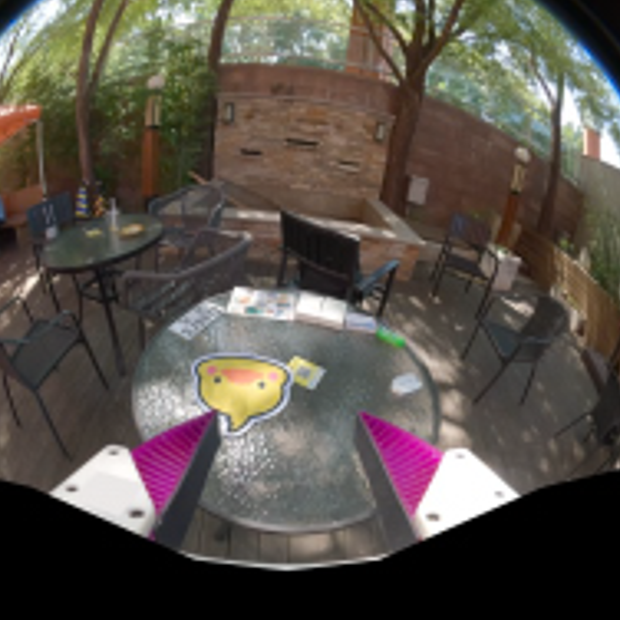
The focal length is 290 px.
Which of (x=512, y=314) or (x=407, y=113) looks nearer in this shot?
(x=512, y=314)

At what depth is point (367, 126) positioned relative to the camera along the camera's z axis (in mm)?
3586

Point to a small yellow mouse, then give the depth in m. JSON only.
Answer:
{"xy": [242, 384], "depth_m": 0.649}

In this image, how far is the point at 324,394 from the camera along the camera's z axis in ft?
2.200

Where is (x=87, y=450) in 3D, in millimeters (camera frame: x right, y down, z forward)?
(-1078, 703, 961)

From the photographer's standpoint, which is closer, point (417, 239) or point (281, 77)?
point (417, 239)

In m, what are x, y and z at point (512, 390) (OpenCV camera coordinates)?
(1.632, 0.635, 1.793)

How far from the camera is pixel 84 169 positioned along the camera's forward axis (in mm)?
2845

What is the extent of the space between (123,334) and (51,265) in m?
0.836

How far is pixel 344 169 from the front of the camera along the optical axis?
3.977 m

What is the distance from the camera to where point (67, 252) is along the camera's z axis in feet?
3.442

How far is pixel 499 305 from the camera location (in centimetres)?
296.7

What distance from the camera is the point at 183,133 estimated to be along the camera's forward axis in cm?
299.7

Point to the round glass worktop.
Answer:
(314, 436)

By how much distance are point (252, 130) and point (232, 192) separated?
3.355 ft

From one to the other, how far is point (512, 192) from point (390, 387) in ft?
13.505

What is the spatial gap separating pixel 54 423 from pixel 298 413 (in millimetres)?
1453

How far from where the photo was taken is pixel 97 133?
2.739 meters

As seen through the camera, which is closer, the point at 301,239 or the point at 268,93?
the point at 301,239
